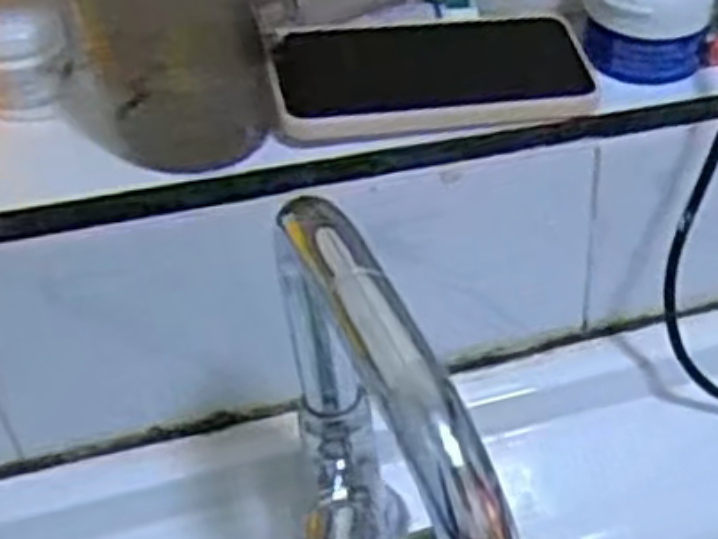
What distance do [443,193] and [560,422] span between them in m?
0.163

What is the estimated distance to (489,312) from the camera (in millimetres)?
610

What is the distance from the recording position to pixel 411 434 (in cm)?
33.5

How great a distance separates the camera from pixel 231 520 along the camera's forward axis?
1.982 ft

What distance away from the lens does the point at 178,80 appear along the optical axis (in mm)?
526

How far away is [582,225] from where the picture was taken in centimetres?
58.8

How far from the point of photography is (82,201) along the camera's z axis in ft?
1.739

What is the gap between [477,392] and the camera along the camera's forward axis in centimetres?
62.4

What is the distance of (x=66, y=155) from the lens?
537mm

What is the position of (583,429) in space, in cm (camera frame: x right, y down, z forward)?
(12.9, 9.2, 62.7)

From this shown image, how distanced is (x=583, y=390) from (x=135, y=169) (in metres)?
0.267

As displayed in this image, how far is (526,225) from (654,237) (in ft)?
0.264

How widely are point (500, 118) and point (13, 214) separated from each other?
0.217 m

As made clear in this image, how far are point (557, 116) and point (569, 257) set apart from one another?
0.094 meters

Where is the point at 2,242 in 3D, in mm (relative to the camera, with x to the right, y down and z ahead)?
(-148, -10, 535)

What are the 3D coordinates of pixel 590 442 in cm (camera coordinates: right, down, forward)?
(13.3, 9.9, 62.5)

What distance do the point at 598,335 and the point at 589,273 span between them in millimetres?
43

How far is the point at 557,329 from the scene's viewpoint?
2.059 feet
